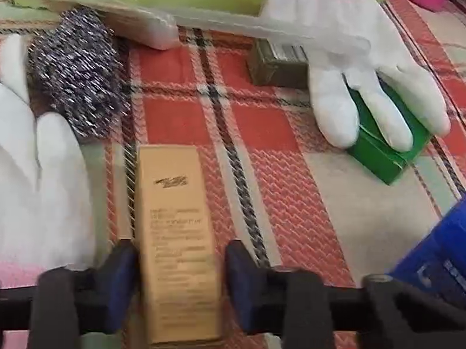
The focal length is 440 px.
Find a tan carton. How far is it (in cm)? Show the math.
Pixel: (175, 217)
Edge pixels: (139, 248), (215, 241)
Size in pixels = sqrt((215 - 139)**2 + (248 - 241)**2) = 76 px
True size ~ 2.3 cm
Depth = focal length * true size / size in pixels = 440 * 2.3 / 76 = 13.3 cm
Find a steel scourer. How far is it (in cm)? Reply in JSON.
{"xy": [76, 70], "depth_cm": 19.1}
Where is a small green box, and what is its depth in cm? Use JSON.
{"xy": [387, 152], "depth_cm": 22.0}
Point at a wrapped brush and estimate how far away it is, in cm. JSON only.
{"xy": [246, 20], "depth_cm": 25.8}
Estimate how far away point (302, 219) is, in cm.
19.8
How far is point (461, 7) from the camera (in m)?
0.449
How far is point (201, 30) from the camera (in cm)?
29.2
